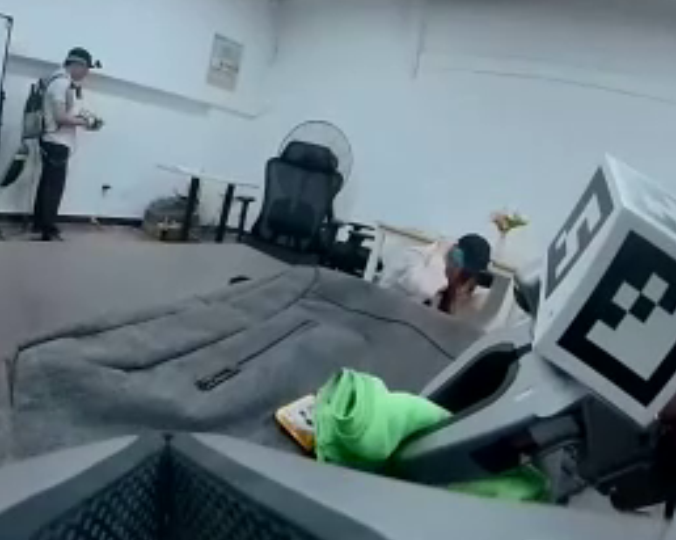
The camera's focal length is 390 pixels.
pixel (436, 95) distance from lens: 346.4 centimeters
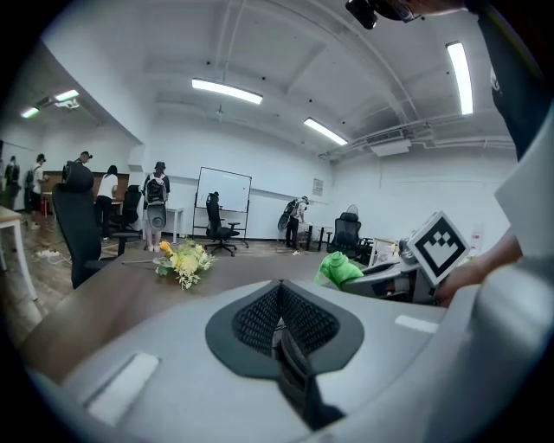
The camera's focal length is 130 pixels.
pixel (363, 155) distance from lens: 333.5 centimeters
